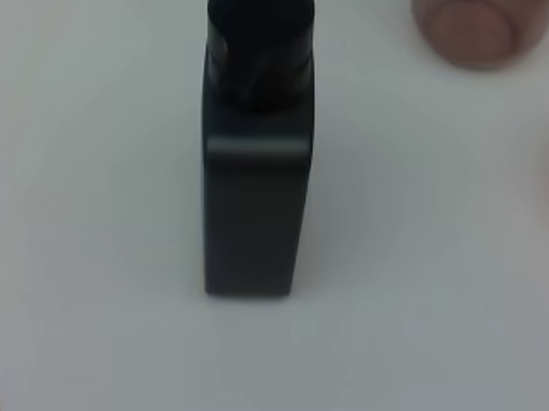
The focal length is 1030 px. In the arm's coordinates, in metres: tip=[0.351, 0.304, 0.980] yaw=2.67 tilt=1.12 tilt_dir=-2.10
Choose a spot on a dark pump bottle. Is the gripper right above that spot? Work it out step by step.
Dark pump bottle: pixel (259, 143)
Spot straight below the gripper: below the picture
Offset right in the picture: about 0.000 m
Offset up in the picture: about 0.126 m
Picture right, in the arm's axes = (cos(yaw), sin(yaw)) = (cos(2.67), sin(2.67)) = (-0.891, 0.454)
Picture up, in the arm's axes = (-sin(yaw), cos(yaw)) = (-0.454, -0.891)
Move = offset right * picture right + offset up * picture up = 0.000 * (-0.891, 0.454) + 0.126 * (-0.454, -0.891) = (-0.057, -0.112) m
Target = tip + move = (0.351, 0.304) + (-0.057, -0.112) = (0.294, 0.192) m
Length of the move = sqrt((-0.057)^2 + (-0.112)^2) = 0.126 m
Lined up (within 0.02 m)? 0.126 >= 0.02, so no
